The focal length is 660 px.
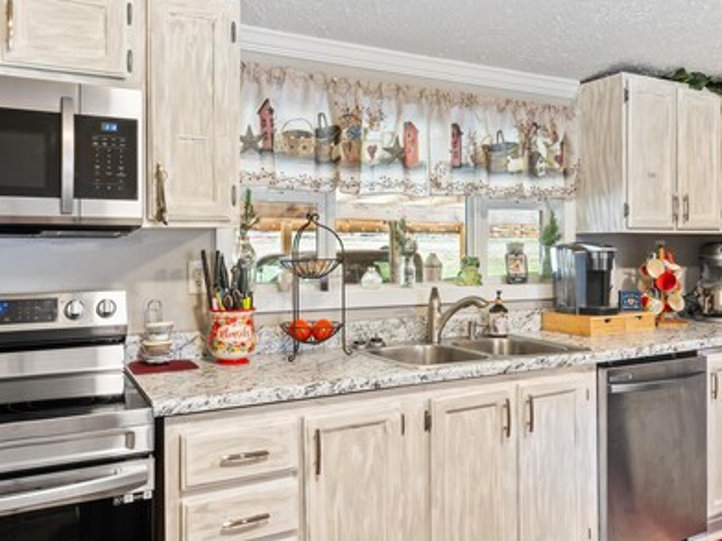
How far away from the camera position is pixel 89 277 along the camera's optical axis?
7.79 ft

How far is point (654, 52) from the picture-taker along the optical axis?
119 inches

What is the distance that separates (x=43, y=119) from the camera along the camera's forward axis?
190cm

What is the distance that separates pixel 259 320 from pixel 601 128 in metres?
1.98

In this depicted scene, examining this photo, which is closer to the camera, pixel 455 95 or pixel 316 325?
pixel 316 325

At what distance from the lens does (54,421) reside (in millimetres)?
1688

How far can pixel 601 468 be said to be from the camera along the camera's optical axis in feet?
8.62

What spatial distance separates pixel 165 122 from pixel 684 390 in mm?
2344

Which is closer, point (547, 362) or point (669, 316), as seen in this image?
point (547, 362)

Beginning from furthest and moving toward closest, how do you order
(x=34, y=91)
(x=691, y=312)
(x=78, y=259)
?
(x=691, y=312)
(x=78, y=259)
(x=34, y=91)

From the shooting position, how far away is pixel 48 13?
6.50 ft

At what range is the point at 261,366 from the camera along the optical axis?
7.70ft

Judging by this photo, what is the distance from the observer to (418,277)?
3102mm

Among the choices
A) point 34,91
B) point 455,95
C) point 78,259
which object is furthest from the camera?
point 455,95

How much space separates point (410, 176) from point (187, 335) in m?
1.18

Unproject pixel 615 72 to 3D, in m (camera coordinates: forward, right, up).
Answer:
(3.29, 1.31, 1.02)

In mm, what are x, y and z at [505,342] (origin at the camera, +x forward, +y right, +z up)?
(2938, 647, -320)

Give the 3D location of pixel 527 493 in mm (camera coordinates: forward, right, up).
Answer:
(2473, 623, -832)

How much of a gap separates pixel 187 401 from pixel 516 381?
1.19 meters

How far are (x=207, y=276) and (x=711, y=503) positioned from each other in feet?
7.94

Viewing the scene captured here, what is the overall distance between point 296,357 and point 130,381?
62cm

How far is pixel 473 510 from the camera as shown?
7.75 ft
